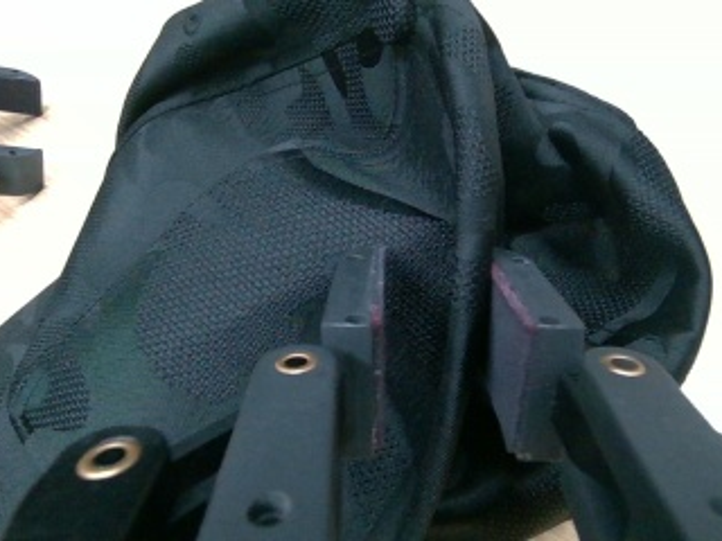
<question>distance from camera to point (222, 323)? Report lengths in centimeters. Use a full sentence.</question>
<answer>Point (222, 323) sits 11.3 centimeters from the camera.</answer>
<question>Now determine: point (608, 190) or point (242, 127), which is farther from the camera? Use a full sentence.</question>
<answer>Between point (608, 190) and point (242, 127), the more distant from the lens is point (242, 127).</answer>
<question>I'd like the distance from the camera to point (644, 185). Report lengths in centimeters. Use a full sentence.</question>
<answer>Measured from the camera, point (644, 185) is 9.4 centimeters away.</answer>
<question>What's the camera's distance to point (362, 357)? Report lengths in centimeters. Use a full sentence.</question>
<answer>The scene depth at point (362, 357) is 7.7 centimeters.</answer>
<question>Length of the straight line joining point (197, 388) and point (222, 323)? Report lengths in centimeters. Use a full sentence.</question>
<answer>distance from point (197, 388) to point (222, 323) is roughly 1.5 centimeters</answer>
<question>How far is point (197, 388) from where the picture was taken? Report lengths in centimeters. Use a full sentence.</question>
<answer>As far as I can tell, point (197, 388) is 11.0 centimeters from the camera.</answer>
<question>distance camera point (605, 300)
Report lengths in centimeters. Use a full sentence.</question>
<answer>Measured from the camera, point (605, 300) is 10.0 centimeters away.</answer>
